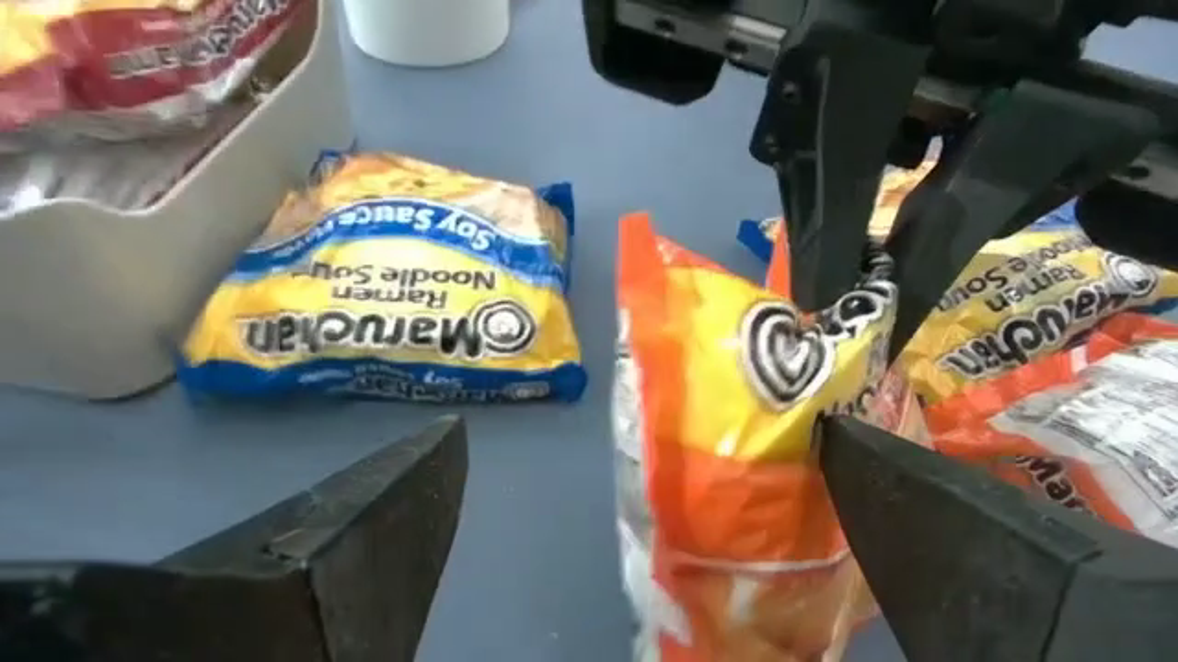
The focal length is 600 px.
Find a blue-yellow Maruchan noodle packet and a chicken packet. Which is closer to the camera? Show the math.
Blue-yellow Maruchan noodle packet: at (391, 295), depth: about 20.4 cm
Chicken packet: at (742, 578), depth: about 11.1 cm
Compare the depths: 11.1 < 20.4
Closer to the camera: chicken packet
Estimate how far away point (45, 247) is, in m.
0.154
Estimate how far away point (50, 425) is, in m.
0.197
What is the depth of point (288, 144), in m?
0.240
